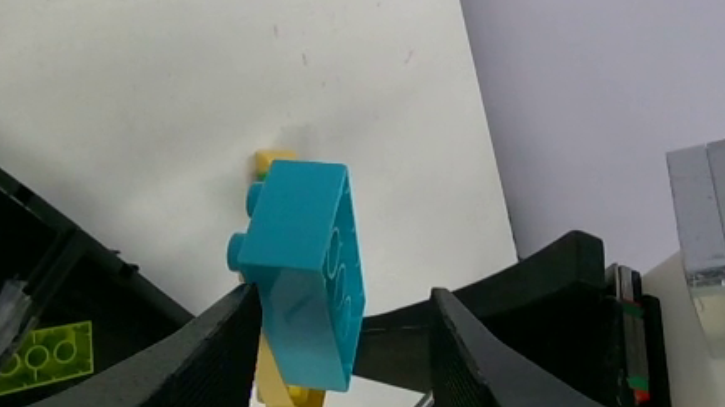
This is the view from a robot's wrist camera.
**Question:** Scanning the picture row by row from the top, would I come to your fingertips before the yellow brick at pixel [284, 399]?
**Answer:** Yes.

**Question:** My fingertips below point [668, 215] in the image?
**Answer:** Yes.

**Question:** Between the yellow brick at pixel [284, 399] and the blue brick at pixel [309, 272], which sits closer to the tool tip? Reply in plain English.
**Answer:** It's the blue brick that's closer.

